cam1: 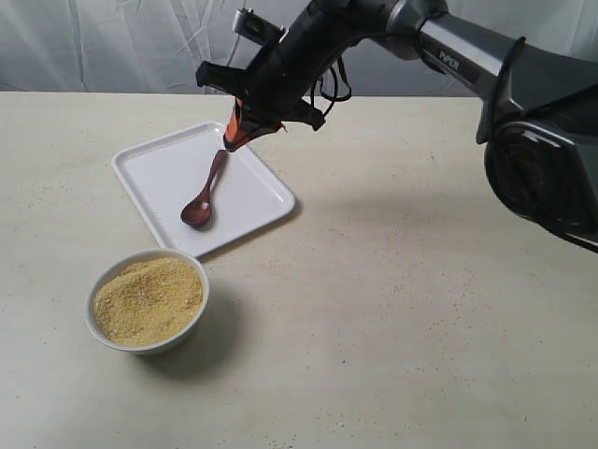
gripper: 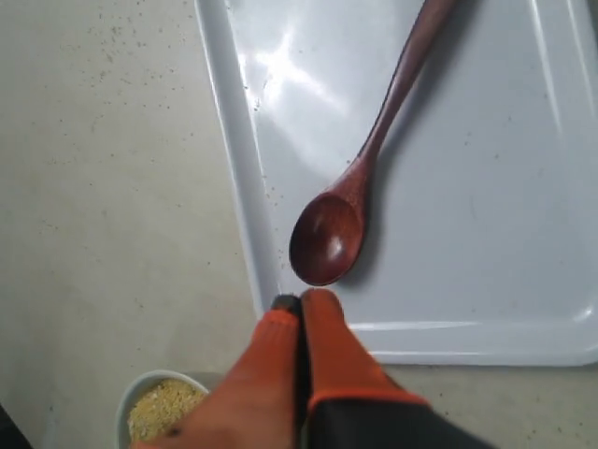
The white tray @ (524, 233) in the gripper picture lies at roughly 0.203 m from the camera.
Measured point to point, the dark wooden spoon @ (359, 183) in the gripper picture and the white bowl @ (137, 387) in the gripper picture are 0.191 m apart.
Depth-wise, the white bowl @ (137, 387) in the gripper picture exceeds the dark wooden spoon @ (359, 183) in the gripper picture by 0.057 m.
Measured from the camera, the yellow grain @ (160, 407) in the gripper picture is 0.284 m away.
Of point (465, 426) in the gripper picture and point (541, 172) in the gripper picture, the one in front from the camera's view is point (541, 172) in the gripper picture.
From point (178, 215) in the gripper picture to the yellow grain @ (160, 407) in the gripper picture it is 0.128 m.
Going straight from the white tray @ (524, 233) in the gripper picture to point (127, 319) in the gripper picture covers 0.311 m.
